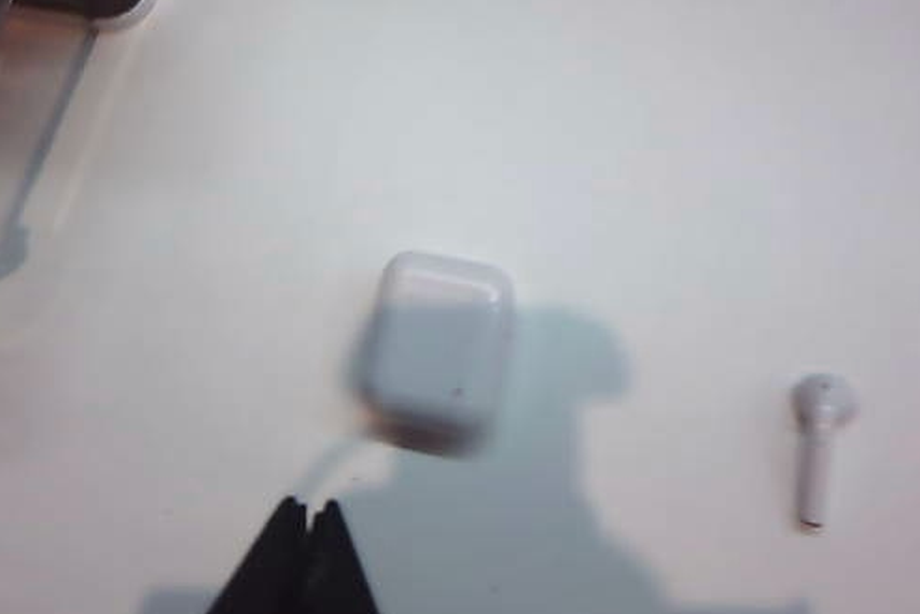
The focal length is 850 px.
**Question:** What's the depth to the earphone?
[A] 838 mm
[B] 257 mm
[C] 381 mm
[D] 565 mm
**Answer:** B

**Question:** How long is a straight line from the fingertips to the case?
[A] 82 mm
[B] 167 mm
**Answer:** B

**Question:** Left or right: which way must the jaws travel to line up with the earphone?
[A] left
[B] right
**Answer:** B

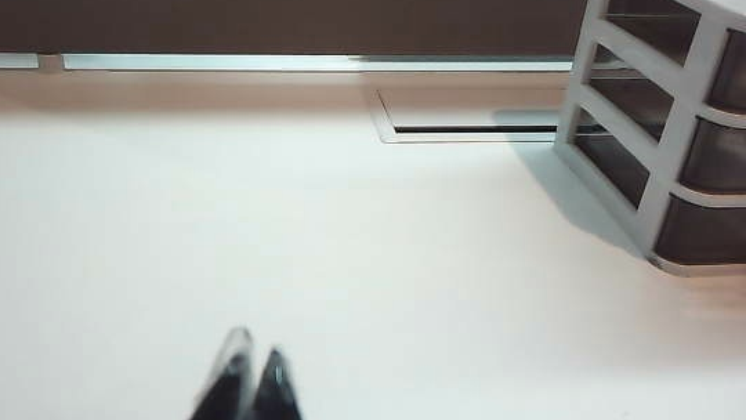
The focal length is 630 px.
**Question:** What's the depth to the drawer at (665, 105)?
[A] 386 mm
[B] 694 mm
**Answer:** A

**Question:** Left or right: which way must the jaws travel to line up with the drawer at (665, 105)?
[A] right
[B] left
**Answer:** A

